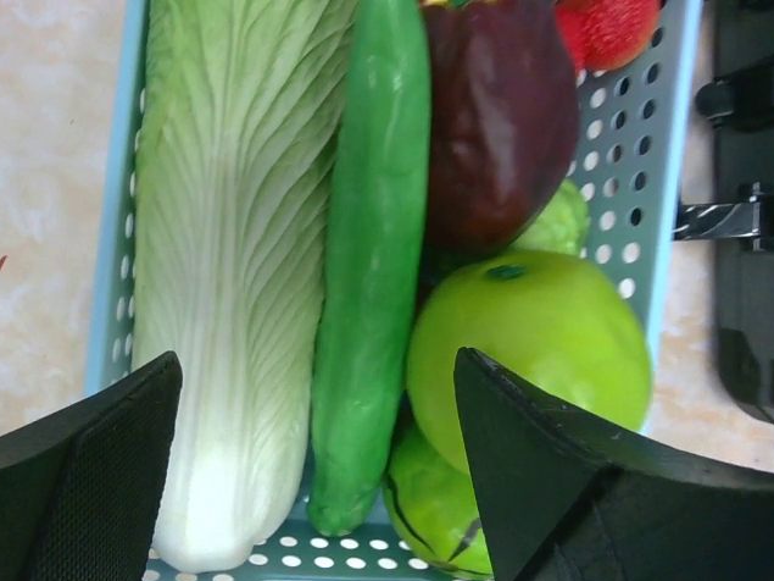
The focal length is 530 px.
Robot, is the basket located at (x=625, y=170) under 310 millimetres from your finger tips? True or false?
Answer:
true
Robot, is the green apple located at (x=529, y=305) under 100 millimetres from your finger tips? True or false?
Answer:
true
